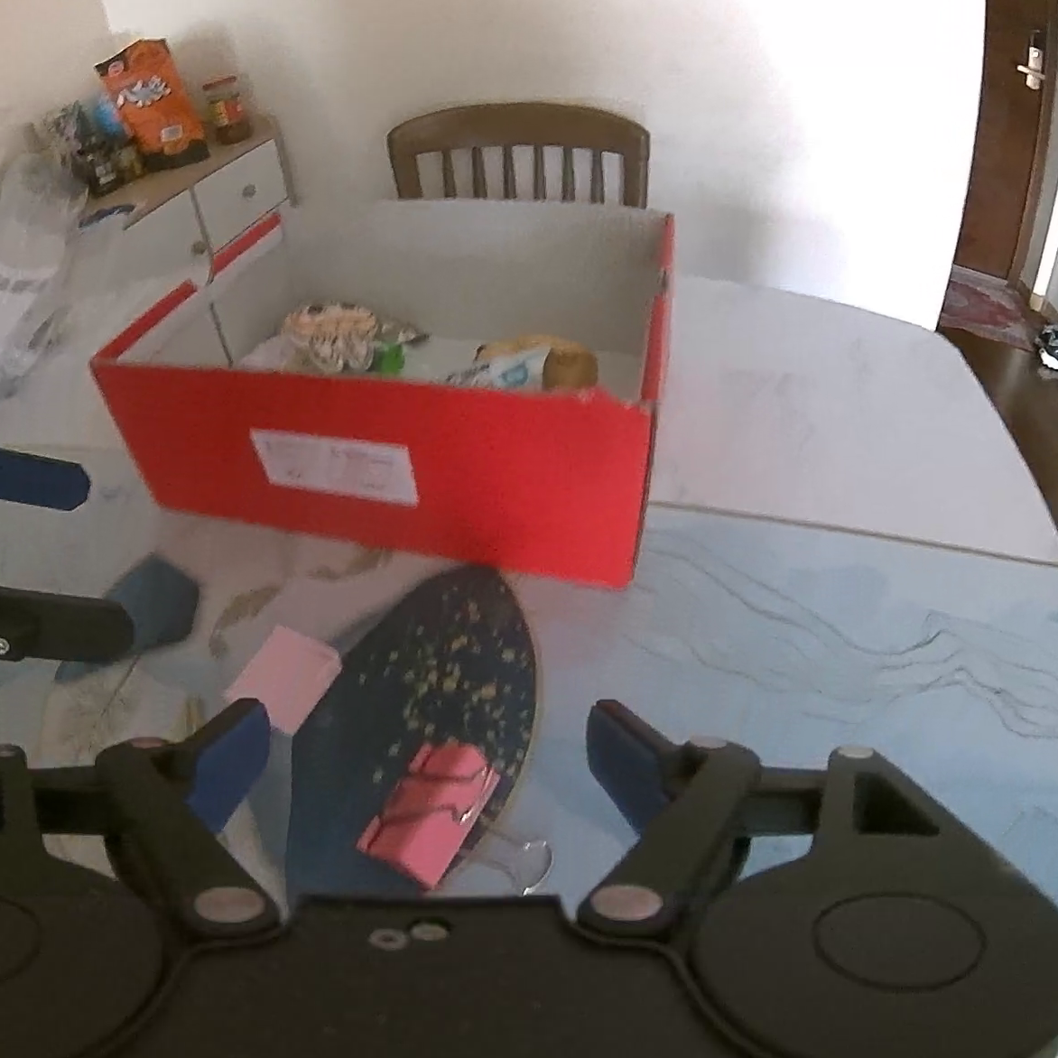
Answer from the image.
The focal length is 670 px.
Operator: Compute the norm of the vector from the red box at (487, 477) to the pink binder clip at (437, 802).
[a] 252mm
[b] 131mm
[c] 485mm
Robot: [b]
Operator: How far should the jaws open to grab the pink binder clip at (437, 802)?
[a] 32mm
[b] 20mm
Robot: [a]
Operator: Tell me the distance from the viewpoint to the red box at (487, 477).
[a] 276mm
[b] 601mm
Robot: [a]
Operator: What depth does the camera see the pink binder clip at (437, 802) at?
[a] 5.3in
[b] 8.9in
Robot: [b]
